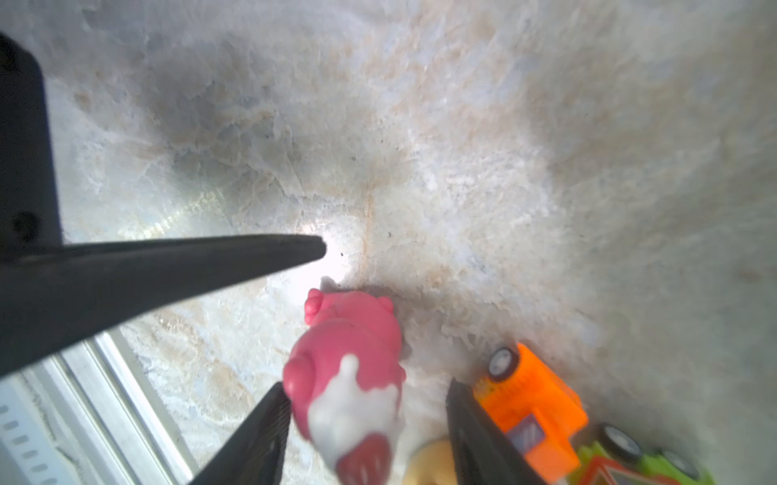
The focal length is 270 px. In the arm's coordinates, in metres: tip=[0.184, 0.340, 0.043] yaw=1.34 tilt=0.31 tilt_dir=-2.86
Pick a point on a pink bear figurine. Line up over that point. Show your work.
Pink bear figurine: at (344, 372)
Spot straight below the gripper: (375, 347)
Gap right in the image ~ -0.003 m
Gap up in the image ~ 0.024 m, ignoring height (the point only appears below the landing spot because of the viewpoint)
Image right, in the arm's axes = (cos(yaw), sin(yaw)) = (cos(1.34), sin(1.34)) = (0.229, 0.973)
Image up, in the arm's axes = (-sin(yaw), cos(yaw)) = (-0.973, 0.229)
Move = gap right * image right + gap up * image up = -0.003 * (0.229, 0.973) + 0.024 * (-0.973, 0.229) = (-0.024, 0.003) m
Goal = tip + move = (0.184, 0.340) + (-0.024, 0.003) = (0.160, 0.343) m
Distance to move = sqrt((-0.024)**2 + 0.003**2) = 0.024 m
Already lined up (within 0.02 m)? 0.024 >= 0.02, so no
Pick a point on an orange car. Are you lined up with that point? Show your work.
Orange car: at (527, 399)
Spot straight below the gripper: (375, 347)
Gap right in the image ~ 0.055 m
Gap up in the image ~ 0.001 m
Image right, in the arm's axes = (cos(yaw), sin(yaw)) = (cos(1.34), sin(1.34)) = (0.229, 0.973)
Image up, in the arm's axes = (-sin(yaw), cos(yaw)) = (-0.973, 0.229)
Move = gap right * image right + gap up * image up = 0.055 * (0.229, 0.973) + 0.001 * (-0.973, 0.229) = (0.012, 0.054) m
Goal = tip + move = (0.184, 0.340) + (0.012, 0.054) = (0.196, 0.394) m
Distance to move = sqrt(0.012**2 + 0.054**2) = 0.055 m
Lined up (within 0.02 m)? 0.055 >= 0.02, so no
